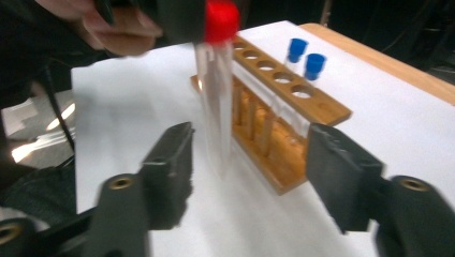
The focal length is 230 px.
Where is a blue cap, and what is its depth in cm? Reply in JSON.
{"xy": [317, 59], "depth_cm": 20.0}
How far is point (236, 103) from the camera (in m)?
0.28
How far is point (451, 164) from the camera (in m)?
0.26
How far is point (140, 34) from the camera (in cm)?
16.7
